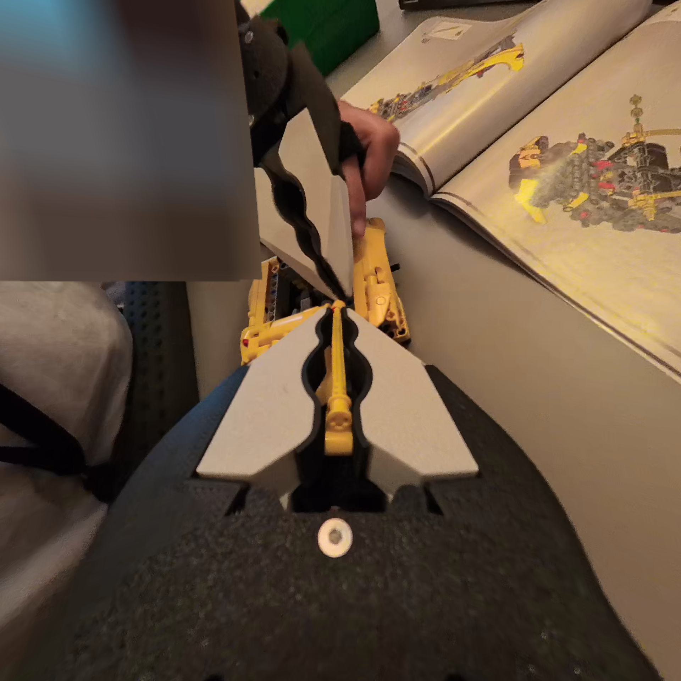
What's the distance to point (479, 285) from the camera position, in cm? about 19.8 cm
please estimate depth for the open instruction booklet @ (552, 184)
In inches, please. about 7.4 in
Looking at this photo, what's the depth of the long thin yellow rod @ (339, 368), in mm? about 102 mm
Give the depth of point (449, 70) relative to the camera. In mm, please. about 297 mm
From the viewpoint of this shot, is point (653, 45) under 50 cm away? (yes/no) yes
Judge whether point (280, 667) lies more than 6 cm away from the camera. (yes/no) no
